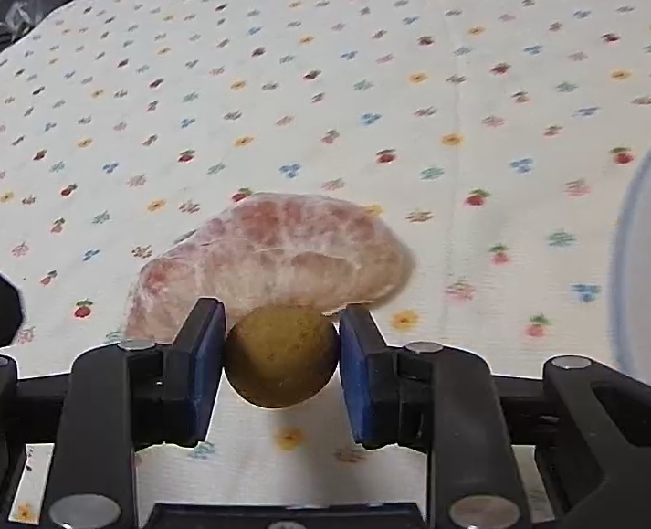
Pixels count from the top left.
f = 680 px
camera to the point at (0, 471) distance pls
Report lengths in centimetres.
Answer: 7.7
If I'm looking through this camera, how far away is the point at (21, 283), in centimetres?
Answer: 24.8
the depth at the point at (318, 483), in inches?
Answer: 6.6
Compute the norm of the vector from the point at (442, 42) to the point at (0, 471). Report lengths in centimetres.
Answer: 27.9
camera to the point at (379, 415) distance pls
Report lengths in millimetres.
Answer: 100
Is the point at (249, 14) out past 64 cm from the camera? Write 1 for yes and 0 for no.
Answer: 0
